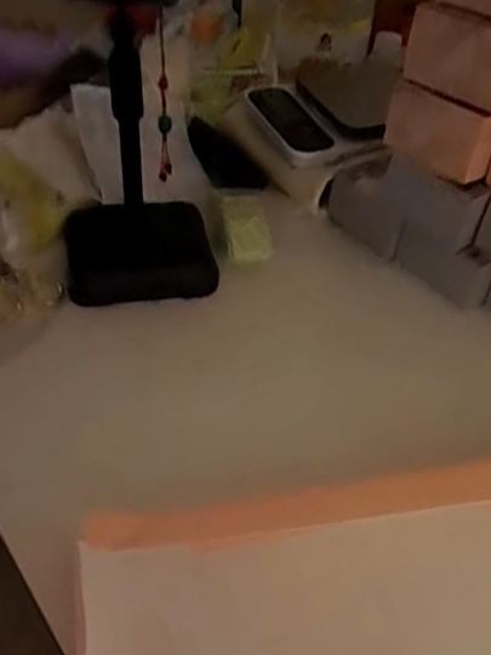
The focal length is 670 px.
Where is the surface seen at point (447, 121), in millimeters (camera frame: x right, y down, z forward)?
(143, -144, 501)

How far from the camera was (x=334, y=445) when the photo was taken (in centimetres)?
50.2

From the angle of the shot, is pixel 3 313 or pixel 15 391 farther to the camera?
pixel 3 313

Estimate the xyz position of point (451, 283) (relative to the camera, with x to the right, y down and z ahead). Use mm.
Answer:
(166, -35, 559)

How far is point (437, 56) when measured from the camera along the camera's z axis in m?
0.473

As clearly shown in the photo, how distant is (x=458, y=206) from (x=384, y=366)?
130 mm

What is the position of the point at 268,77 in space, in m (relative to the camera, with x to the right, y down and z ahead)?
(0.022, -0.244, 0.689)

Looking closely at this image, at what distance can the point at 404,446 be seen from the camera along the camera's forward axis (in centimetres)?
50.3

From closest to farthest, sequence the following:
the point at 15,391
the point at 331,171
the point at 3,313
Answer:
the point at 15,391 < the point at 3,313 < the point at 331,171

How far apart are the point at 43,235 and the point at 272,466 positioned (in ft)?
0.965

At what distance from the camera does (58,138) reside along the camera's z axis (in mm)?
582

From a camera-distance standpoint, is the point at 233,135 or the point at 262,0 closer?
the point at 233,135

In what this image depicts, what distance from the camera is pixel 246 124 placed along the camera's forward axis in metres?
0.688

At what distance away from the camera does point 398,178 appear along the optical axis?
1.828 ft

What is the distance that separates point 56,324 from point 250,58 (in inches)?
16.03

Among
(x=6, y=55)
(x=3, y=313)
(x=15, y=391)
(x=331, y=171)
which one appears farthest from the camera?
(x=6, y=55)

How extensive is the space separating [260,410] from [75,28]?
43.8 centimetres

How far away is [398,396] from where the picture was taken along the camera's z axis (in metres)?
0.519

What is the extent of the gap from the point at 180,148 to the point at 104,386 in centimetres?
27.2

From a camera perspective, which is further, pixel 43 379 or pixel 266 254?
pixel 266 254

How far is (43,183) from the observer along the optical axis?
1.938 ft

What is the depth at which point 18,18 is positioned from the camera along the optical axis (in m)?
0.628

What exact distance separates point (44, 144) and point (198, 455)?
0.964 feet
